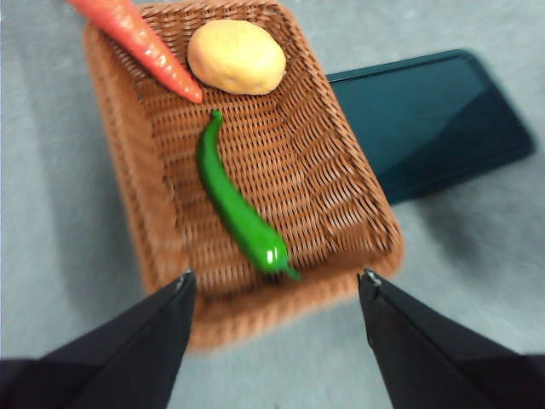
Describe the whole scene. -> A brown woven basket rests on a grey surface with a long green vegetable, a yellow potato-like item and an orange carrot-like item in or over it. A dark, flat rectangular object with rounded corners lies beside the basket. Two black gripper fingers reach in from the bottom edge.
From the fingertips, how far forward (along the gripper axis) is the pepper located at (239, 213)? Answer in millimeters. -> 172mm
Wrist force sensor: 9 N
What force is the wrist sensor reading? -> 9 N
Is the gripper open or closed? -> It is open.
Find the gripper displacement, left-right and up-down in the camera view, that aligns it with the carrot located at (136, 38). Answer in millimeters. -> 117mm to the left, 88mm up
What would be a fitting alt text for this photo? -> A brown woven basket holding toy-like vegetables sits on a grey surface below a robot gripper.
